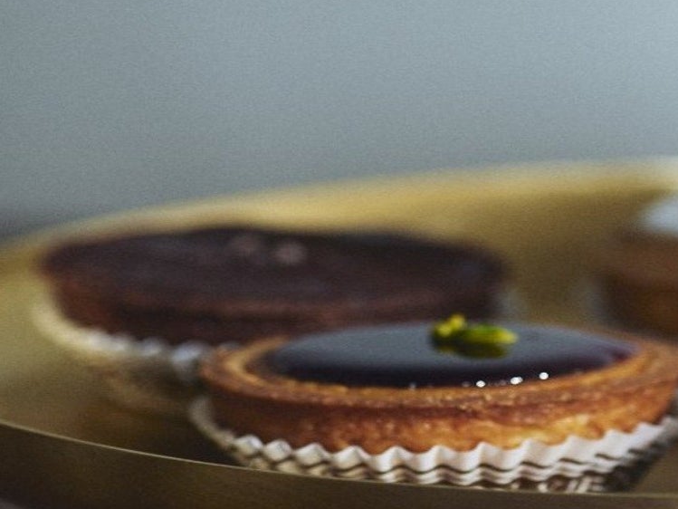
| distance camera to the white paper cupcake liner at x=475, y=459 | 49.8 cm |
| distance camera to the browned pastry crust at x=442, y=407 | 49.6 cm |
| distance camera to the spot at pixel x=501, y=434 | 50.0 cm |
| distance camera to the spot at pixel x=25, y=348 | 60.2 cm |
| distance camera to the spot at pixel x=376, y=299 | 57.1 cm |
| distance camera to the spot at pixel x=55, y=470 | 47.0 cm |
